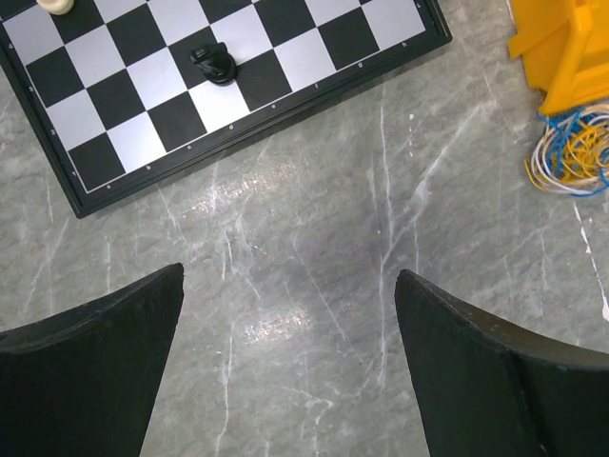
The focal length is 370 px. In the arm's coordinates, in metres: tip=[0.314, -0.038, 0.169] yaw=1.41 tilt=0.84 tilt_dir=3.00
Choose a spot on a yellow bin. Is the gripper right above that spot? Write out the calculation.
Yellow bin: pixel (561, 40)
Spot straight below the gripper: (303, 244)
Gap right in the picture ~ 0.168 m
Gap up in the picture ~ 0.139 m
Picture right, in the arm's axes = (cos(yaw), sin(yaw)) = (cos(1.41), sin(1.41)) = (0.160, 0.987)
Picture up, in the arm's axes = (-sin(yaw), cos(yaw)) = (-0.987, 0.160)
Move = gap right * picture right + gap up * picture up = 0.168 * (0.160, 0.987) + 0.139 * (-0.987, 0.160) = (-0.110, 0.188) m
Target = tip + move = (0.314, -0.038) + (-0.110, 0.188) = (0.204, 0.150) m
Length of the move = sqrt((-0.110)**2 + 0.188**2) = 0.218 m
Lined up (within 0.02 m)? 0.218 >= 0.02, so no
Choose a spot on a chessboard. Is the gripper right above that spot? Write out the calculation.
Chessboard: pixel (124, 113)
Spot straight below the gripper: (303, 244)
Gap right in the picture ~ -0.138 m
Gap up in the picture ~ 0.101 m
Picture right, in the arm's axes = (cos(yaw), sin(yaw)) = (cos(1.41), sin(1.41)) = (0.160, 0.987)
Picture up, in the arm's axes = (-sin(yaw), cos(yaw)) = (-0.987, 0.160)
Move = gap right * picture right + gap up * picture up = -0.138 * (0.160, 0.987) + 0.101 * (-0.987, 0.160) = (-0.122, -0.120) m
Target = tip + move = (0.314, -0.038) + (-0.122, -0.120) = (0.192, -0.158) m
Length of the move = sqrt((-0.122)**2 + (-0.120)**2) = 0.171 m
Lined up (within 0.02 m)? 0.171 >= 0.02, so no
